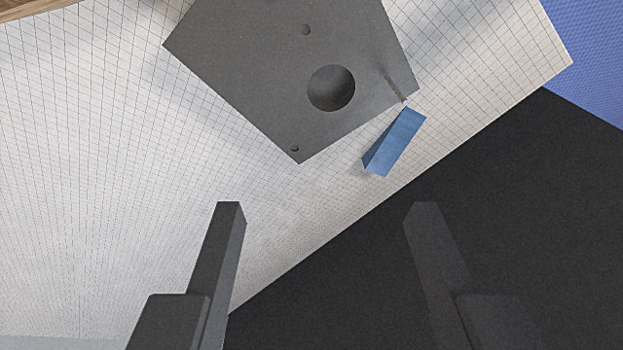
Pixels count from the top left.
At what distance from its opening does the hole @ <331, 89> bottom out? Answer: 2.2 centimeters
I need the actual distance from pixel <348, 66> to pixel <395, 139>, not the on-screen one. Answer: 16.2 centimeters
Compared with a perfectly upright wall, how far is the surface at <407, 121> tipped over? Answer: 75°
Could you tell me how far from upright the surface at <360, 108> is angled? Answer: 90°
